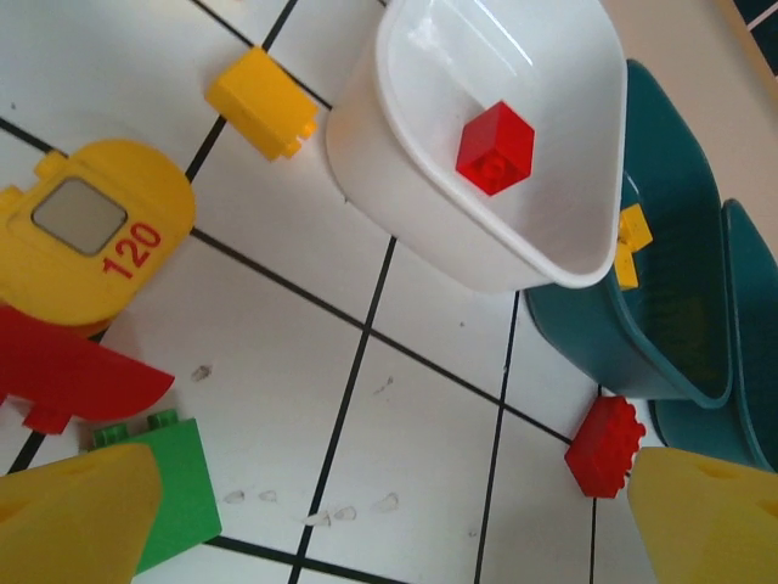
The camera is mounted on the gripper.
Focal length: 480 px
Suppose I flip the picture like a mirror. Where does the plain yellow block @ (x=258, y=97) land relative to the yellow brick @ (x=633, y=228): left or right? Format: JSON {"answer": "right"}
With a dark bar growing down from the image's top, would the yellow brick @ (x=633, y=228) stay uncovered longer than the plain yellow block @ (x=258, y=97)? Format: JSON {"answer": "yes"}
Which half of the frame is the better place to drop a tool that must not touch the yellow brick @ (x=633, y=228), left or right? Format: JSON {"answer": "left"}
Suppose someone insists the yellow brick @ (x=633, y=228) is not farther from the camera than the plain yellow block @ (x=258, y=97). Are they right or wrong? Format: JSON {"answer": "wrong"}
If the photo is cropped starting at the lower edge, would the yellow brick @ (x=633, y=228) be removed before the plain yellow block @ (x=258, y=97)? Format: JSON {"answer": "yes"}
